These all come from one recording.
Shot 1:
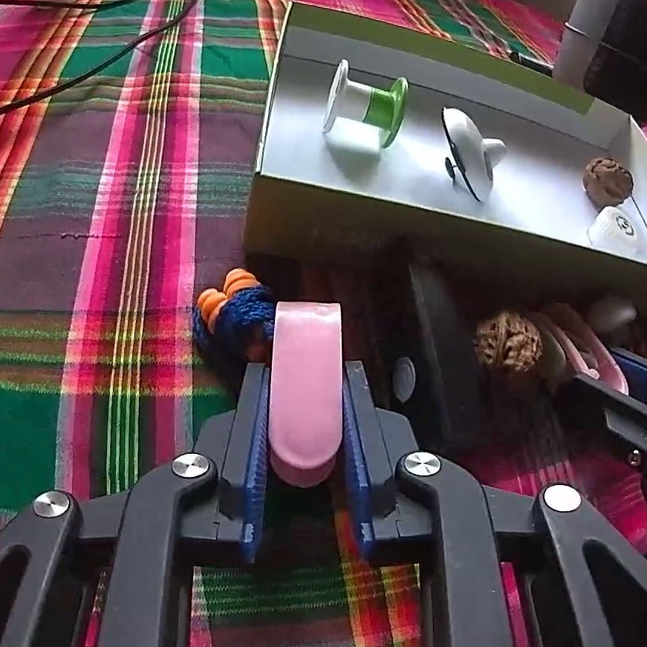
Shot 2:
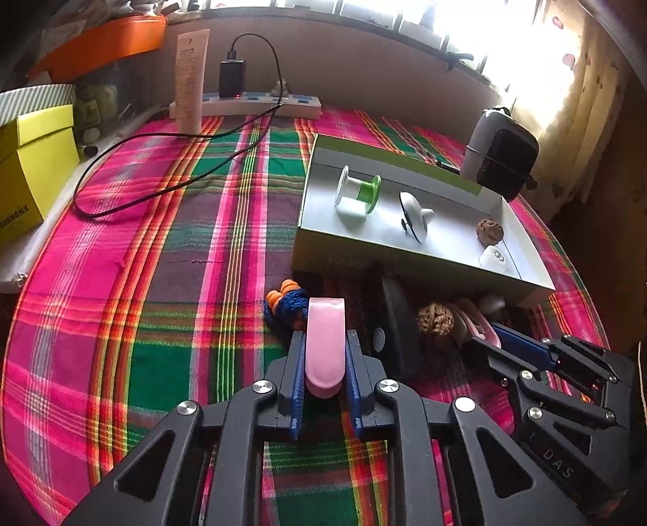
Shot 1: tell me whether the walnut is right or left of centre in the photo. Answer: right
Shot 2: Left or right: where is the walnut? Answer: right
